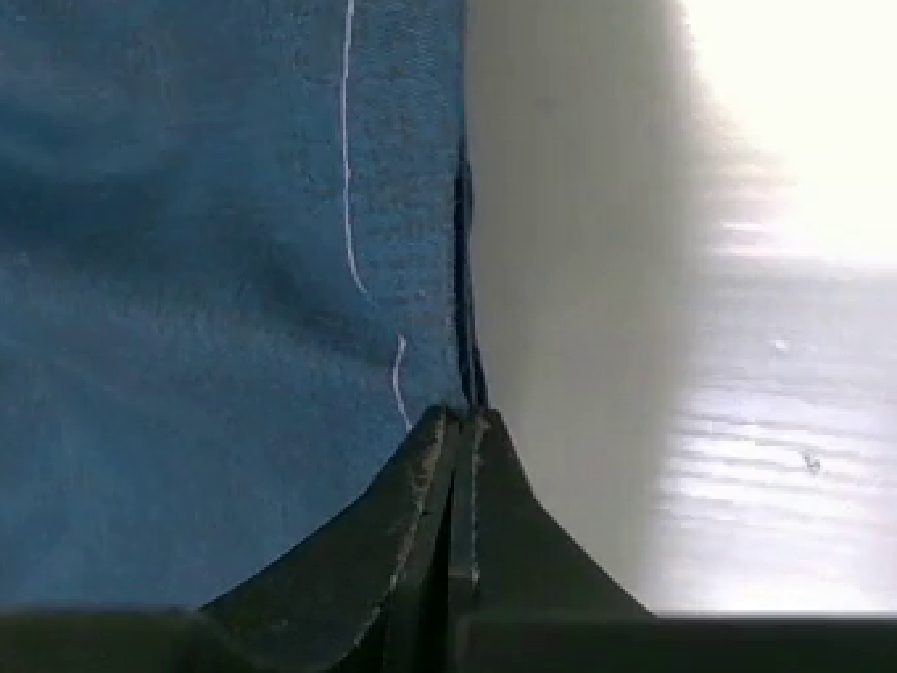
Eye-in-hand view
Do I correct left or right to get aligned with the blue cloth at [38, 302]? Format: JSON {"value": "left"}
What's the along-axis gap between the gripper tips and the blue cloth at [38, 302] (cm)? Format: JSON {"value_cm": 7}
